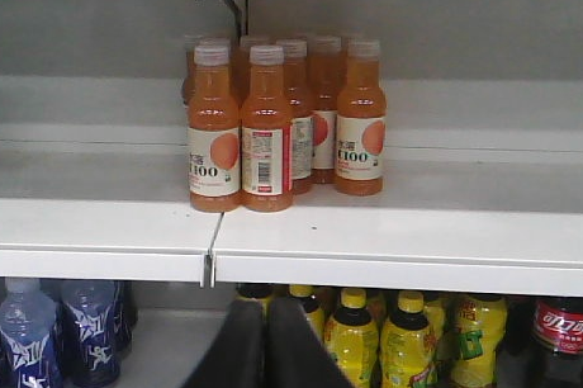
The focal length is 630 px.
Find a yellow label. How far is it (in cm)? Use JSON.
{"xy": [408, 349], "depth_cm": 76.1}
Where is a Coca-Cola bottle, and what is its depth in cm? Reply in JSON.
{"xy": [565, 322], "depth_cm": 81.3}
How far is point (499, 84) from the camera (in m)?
0.924
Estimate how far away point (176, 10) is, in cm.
92.4
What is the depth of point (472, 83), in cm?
92.7
